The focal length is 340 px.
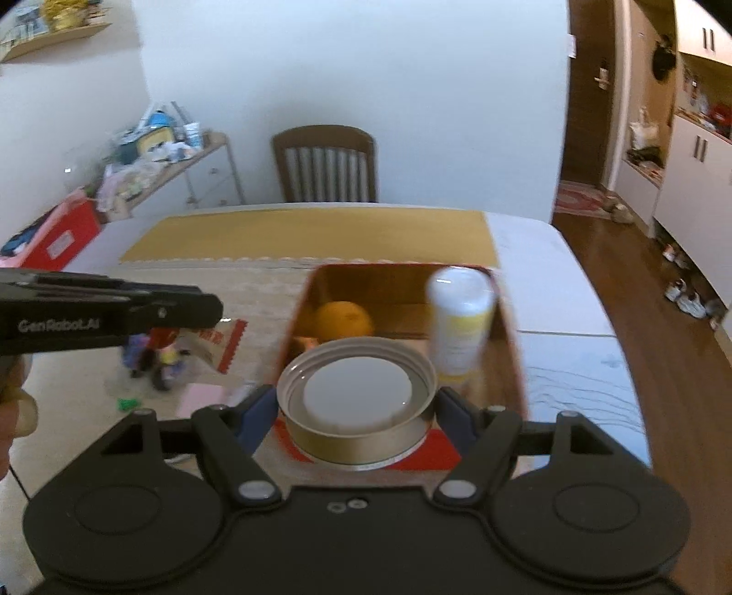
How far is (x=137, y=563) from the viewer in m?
0.03

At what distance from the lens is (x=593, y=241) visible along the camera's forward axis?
1.79m

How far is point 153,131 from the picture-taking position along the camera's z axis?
3.029 ft

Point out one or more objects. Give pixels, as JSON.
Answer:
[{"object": "lid", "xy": [356, 394]}]

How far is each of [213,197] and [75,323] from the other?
48.53 inches

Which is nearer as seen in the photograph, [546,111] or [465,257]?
[465,257]

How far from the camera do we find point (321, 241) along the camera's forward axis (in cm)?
50.0

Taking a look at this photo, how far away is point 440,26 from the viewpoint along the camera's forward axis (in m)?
0.78

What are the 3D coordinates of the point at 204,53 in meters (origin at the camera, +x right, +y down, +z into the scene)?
(-0.583, -0.983, 0.916)

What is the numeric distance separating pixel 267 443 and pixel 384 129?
1121mm

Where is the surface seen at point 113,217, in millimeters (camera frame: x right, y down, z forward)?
(-678, -264, 738)

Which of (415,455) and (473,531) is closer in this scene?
(473,531)

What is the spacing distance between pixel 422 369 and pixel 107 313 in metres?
0.12

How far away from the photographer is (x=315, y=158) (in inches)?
46.03

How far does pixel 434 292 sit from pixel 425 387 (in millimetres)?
104

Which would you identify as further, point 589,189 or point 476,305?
point 589,189

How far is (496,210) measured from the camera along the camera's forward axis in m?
1.21

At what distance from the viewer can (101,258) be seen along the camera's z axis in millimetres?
589
